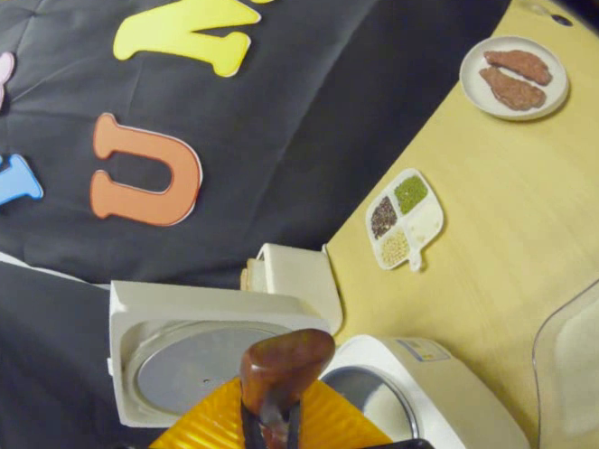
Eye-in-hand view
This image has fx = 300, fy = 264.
Guess how far the spot at [96, 104] is from the lens. Roughly is fine.
19 in
the depth at the spot at [253, 407]? Roughly is fine.
4 in
I'd like to know the distance between the spot at [363, 173] and the spot at [281, 371]. Roughly is fine.
24 in
How far away does the spot at [281, 371] sit from the point where this was shot? Roughly is fine.
3 in
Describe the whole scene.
A light wood-coloured tabletop holds a plate, a divided dish and white appliances, one of them with its lid open. Behind the table hangs a black cloth decorated with colourful cut-out letters. Orange gripper fingers reach in from the bottom of the photo.
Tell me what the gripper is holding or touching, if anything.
The gripper's orange fingers appear to be holding a glossy, reddish-brown object with a rounded end.
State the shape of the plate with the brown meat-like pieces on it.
The plate is round.
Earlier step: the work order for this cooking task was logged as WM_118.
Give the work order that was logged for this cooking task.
WM_118
